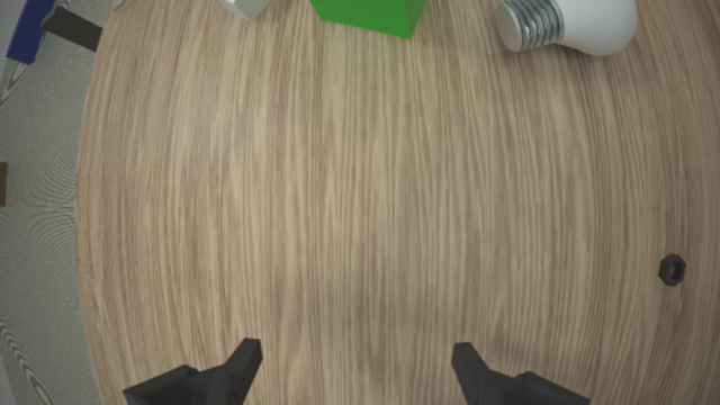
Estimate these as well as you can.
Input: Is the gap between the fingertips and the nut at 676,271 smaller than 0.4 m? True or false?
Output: True.
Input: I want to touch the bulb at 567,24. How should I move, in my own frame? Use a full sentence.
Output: In the end effector's own frame, reaching the bulb at 567,24 takes a move of 0.097 m right, 0.145 m up and 0.015 m forward.
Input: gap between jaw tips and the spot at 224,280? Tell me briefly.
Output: The spot at 224,280 lies roughly 0.102 m from the fingertips.
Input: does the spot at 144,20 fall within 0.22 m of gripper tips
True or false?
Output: False.
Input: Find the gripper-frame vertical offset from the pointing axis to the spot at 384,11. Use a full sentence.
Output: From the hand camera's perspective, the spot at 384,11 is offset from the gripper centerline by 0.151 m up.
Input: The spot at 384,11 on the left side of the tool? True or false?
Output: False.
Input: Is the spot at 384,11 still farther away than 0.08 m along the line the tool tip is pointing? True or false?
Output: False.
